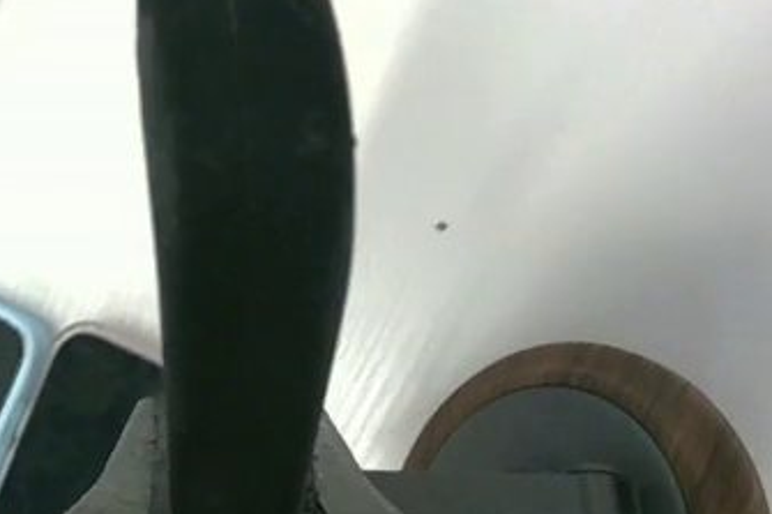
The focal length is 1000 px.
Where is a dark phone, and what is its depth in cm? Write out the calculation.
Position in the image: (245, 144)
Edges: (155, 247), (353, 233)
Span in pixels = √((353 - 155)² + (247 - 233)²) = 198 px
Physical span ≈ 1.4 cm
Distance = focal length × physical span / span in pixels = 1000 × 1.4 / 198 = 7.1 cm
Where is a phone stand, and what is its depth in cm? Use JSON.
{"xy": [591, 489], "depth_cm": 20.0}
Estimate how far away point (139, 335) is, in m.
0.29
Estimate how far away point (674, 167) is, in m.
0.24
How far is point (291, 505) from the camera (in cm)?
8.7
